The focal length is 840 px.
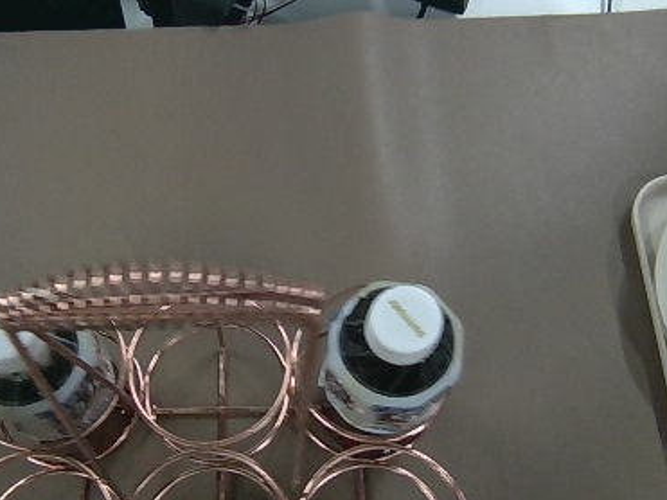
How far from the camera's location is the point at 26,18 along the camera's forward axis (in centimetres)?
67.3

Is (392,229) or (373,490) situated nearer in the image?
(373,490)

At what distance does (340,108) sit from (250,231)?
4.75 inches

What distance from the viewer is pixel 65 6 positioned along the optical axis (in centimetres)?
66.6

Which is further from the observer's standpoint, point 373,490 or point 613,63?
point 613,63

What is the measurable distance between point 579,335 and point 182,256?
0.275 metres

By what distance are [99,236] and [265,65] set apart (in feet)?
0.602

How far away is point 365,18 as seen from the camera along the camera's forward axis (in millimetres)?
667

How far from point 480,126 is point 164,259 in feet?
0.830

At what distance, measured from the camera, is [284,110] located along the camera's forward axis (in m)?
0.628

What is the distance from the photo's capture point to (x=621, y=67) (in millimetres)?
666

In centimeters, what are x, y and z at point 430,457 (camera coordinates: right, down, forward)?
(6.2, 13.2, 52.9)

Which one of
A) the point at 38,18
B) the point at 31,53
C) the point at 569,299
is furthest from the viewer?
the point at 38,18

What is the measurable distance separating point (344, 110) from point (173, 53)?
138mm

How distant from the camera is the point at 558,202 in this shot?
613 mm

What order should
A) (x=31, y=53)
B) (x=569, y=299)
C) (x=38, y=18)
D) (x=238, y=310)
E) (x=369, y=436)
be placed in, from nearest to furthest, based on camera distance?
1. (x=238, y=310)
2. (x=369, y=436)
3. (x=569, y=299)
4. (x=31, y=53)
5. (x=38, y=18)

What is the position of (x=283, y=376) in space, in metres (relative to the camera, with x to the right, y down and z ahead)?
(-0.033, 0.083, 0.543)

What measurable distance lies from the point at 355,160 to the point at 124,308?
406mm

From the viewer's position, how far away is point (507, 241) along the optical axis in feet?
1.958

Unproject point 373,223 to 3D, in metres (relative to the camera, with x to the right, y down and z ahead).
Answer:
(0.028, -0.018, 0.595)

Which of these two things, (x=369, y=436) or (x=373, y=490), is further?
(x=373, y=490)

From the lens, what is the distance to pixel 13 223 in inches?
22.56

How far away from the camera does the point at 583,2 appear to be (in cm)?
82.4
